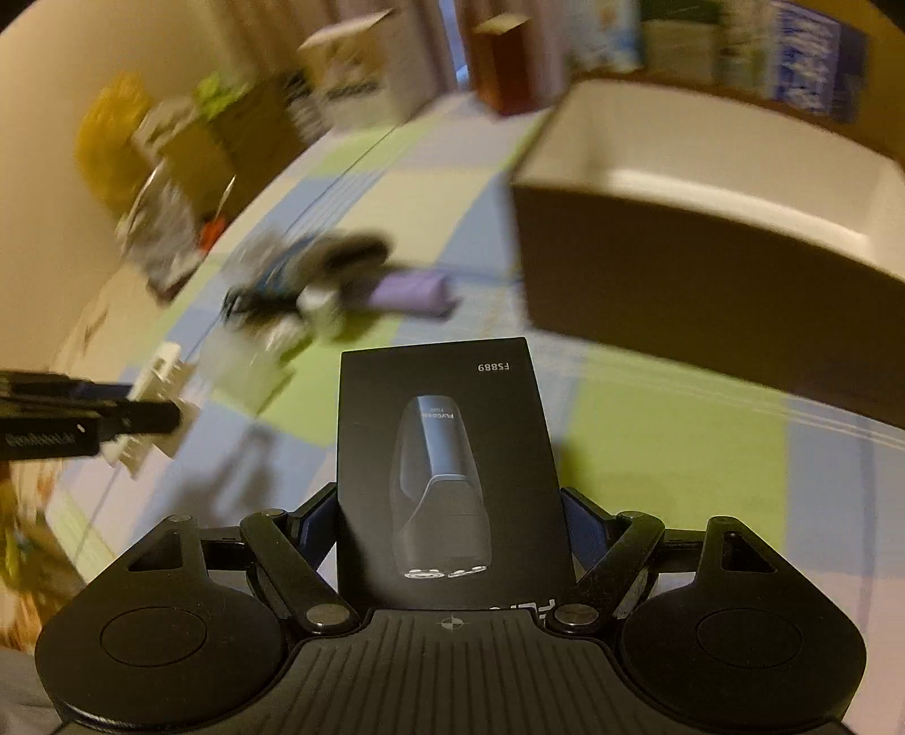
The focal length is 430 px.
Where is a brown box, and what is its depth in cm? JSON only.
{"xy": [498, 44], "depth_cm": 40.3}
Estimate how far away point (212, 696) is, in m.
0.035
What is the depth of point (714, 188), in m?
0.335
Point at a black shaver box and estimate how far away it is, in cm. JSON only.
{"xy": [451, 506], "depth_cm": 11.8}
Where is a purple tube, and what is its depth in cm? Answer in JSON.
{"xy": [410, 292], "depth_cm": 31.0}
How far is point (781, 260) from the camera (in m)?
0.150
